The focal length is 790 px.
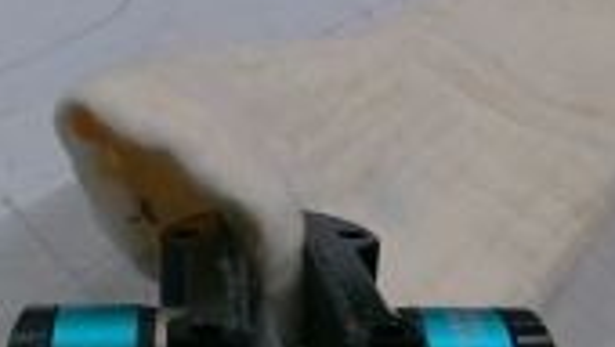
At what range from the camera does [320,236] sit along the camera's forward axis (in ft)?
0.348

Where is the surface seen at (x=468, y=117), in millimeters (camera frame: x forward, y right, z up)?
(214, 40, 14)

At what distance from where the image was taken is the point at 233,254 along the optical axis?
97 mm

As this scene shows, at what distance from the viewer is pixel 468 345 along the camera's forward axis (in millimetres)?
85

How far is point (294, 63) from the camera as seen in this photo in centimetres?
20.3

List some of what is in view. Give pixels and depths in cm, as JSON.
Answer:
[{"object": "cloth", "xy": [428, 135], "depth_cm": 20.4}]

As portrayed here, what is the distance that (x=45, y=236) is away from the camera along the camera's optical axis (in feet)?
0.530

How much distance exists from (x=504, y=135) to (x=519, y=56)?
40 millimetres

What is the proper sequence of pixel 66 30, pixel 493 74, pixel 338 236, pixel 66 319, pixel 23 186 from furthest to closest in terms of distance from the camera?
pixel 493 74
pixel 66 30
pixel 23 186
pixel 338 236
pixel 66 319

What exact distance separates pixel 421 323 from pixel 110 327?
34 millimetres

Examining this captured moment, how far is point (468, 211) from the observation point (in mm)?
189

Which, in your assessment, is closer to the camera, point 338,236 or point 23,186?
point 338,236

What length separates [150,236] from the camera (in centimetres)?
12.3

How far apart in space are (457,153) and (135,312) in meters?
0.132

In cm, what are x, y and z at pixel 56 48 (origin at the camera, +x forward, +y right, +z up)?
(20.0, -6.5, 3.2)

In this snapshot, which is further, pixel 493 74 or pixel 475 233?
pixel 493 74

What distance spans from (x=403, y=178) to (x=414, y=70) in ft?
0.135

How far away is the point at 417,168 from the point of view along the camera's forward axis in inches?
7.68
